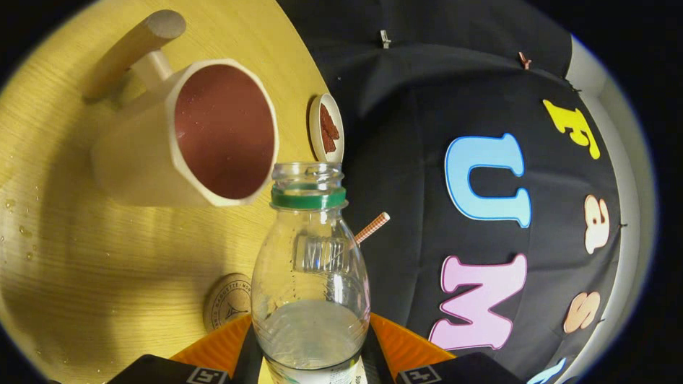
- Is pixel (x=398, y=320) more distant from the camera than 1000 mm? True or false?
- false
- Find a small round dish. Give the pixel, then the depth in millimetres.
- (x=327, y=129), 566 mm
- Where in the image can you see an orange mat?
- no orange mat in view
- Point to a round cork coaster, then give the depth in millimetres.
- (x=229, y=299), 195 mm
